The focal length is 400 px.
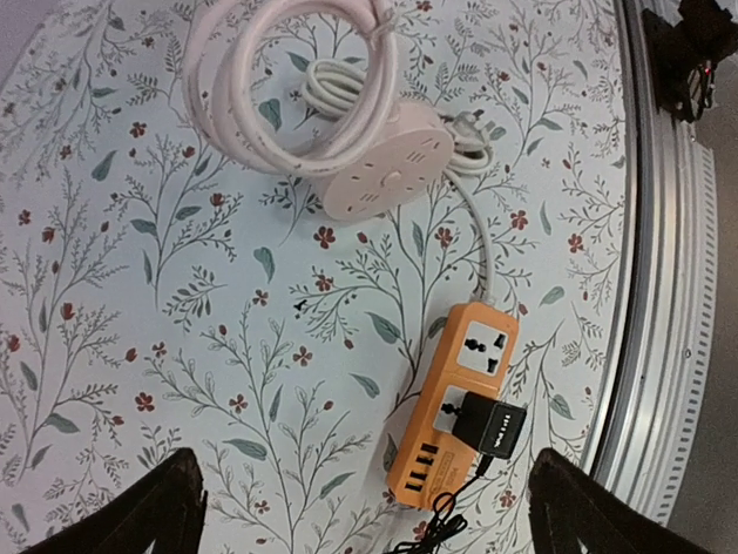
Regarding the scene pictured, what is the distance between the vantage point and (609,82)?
376 mm

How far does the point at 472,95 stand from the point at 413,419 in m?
0.291

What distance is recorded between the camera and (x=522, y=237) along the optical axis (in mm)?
330

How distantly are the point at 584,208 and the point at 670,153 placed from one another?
18.1 cm

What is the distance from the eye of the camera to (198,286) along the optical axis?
0.292 m

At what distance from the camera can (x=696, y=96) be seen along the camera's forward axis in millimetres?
388

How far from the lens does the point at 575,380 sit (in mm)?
319

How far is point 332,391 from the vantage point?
11.56 inches

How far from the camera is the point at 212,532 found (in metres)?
0.264

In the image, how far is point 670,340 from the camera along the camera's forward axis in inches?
13.31

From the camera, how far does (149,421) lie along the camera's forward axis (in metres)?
0.271

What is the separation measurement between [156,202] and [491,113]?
309mm

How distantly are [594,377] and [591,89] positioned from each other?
30.9 cm

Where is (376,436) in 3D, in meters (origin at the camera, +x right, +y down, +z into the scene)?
(0.006, 0.123, 0.292)

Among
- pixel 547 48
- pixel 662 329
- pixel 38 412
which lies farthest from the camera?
pixel 547 48

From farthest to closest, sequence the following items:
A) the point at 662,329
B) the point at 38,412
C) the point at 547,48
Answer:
the point at 547,48
the point at 662,329
the point at 38,412

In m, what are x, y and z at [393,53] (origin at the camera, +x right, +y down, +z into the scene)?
(0.010, -0.093, 0.149)

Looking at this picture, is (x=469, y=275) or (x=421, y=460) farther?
(x=469, y=275)

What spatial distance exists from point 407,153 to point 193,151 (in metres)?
0.196

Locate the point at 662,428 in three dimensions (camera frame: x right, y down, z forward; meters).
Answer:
(0.307, 0.160, 0.322)

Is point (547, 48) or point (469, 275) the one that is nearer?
point (469, 275)

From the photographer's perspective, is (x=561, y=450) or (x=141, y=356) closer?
(x=141, y=356)

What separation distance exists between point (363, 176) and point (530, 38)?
0.318m
